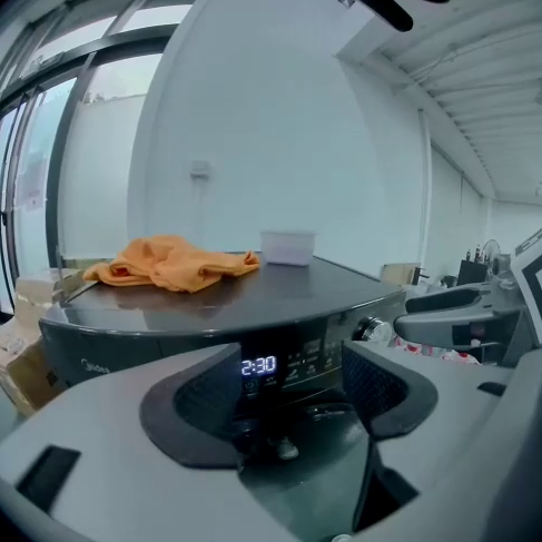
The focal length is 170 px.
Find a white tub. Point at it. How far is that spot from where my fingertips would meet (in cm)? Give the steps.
Where the fingertips would meet: at (306, 337), depth ≈ 11.0 cm
White tub: at (288, 247), depth ≈ 43.2 cm
Ahead = object depth − fingertip depth = 43.2 − 11.0 = 32.2 cm
Right of the fingertips ≈ -2.3 cm
Down from the fingertips ≈ -8.7 cm
Straight-line distance = √(ahead² + right² + down²) = √(32.2² + (-2.3)² + (-8.7)²) = 33.4 cm
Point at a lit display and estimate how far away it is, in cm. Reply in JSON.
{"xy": [257, 366], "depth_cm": 16.8}
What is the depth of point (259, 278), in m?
0.321
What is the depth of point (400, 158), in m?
1.163
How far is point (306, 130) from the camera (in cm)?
85.2
